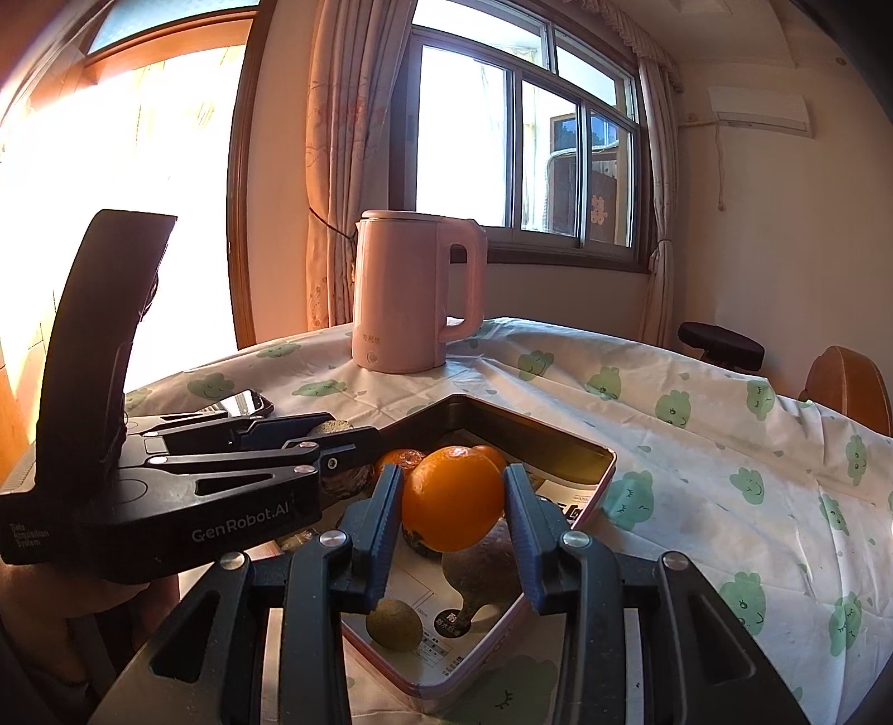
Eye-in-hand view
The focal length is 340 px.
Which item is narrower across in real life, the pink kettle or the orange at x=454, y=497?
orange
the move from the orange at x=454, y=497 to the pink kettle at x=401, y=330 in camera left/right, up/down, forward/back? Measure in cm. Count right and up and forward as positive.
[-6.5, +10.6, +33.6]
